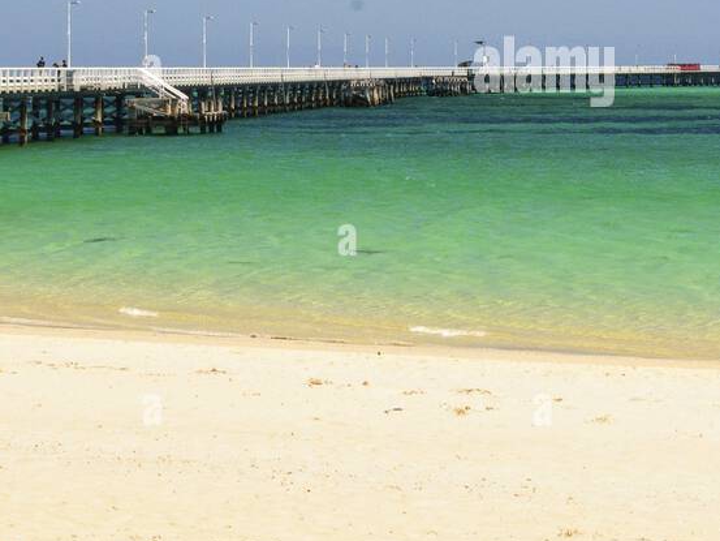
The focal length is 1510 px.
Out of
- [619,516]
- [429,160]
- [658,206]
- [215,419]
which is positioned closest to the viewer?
[619,516]

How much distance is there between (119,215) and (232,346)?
74.6 ft

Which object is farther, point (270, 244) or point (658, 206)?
point (658, 206)

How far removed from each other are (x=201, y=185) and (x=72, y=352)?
35.6 metres

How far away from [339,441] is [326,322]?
10400 mm

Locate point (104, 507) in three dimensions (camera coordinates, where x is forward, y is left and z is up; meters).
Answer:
(10.91, 1.74, -1.62)

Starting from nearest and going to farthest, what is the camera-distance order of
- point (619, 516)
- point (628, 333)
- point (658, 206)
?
1. point (619, 516)
2. point (628, 333)
3. point (658, 206)

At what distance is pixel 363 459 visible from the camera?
12.5 m

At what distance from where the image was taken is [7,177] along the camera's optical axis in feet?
190

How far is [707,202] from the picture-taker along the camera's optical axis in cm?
4616

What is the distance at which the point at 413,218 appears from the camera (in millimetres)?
41545

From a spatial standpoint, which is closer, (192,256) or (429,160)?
(192,256)

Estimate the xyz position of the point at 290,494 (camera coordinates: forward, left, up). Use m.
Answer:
(11.33, 0.49, -1.62)

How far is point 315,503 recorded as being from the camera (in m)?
11.0

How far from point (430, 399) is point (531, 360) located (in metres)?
3.60

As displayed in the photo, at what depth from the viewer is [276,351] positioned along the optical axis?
63.6ft

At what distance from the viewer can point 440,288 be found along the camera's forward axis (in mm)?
27416

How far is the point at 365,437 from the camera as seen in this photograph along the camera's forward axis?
13441mm

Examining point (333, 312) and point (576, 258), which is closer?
point (333, 312)

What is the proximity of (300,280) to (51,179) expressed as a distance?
3045cm

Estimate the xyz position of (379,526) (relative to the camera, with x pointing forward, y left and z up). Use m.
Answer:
(10.34, -0.14, -1.70)

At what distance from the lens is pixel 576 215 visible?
1652 inches

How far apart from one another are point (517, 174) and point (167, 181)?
564 inches
